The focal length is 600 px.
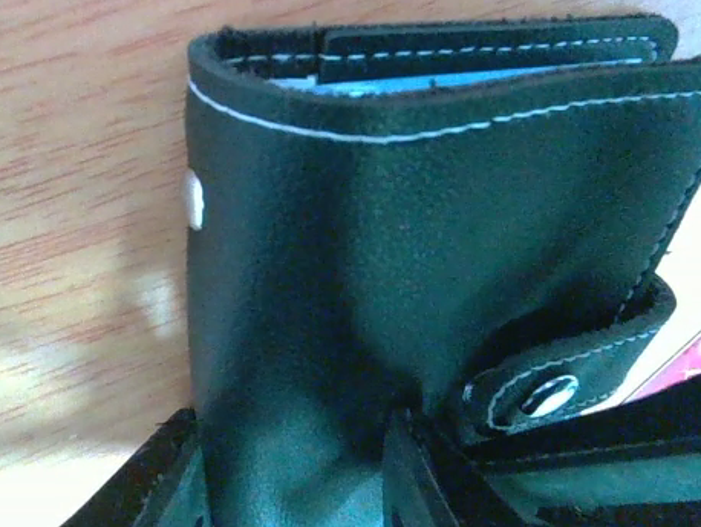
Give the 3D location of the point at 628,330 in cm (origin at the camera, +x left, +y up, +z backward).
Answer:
(-4.4, -1.0, -10.0)

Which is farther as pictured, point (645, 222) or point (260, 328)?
point (645, 222)

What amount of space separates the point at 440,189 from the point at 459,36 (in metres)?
0.022

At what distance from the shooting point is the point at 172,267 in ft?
0.251

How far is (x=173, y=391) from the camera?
9.0cm

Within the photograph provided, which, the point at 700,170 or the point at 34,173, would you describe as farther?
the point at 700,170

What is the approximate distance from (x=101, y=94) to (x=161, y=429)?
0.152 feet

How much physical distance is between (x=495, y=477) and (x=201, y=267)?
61mm

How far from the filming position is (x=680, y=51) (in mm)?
97

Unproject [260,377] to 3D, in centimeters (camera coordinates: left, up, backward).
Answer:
(1.1, -1.3, -7.1)

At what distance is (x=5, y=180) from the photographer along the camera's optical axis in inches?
2.35

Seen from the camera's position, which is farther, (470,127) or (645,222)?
(645,222)

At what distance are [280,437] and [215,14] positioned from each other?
0.051 m

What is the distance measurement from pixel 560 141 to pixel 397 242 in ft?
0.075

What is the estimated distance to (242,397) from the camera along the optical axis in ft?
0.239

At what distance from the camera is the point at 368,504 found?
0.317 ft

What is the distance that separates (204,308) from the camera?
0.070m

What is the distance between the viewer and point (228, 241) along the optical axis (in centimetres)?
6.2

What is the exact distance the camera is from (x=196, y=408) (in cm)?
8.1

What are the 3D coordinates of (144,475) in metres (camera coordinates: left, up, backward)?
(0.024, -0.025, -0.069)

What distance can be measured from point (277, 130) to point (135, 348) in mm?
44
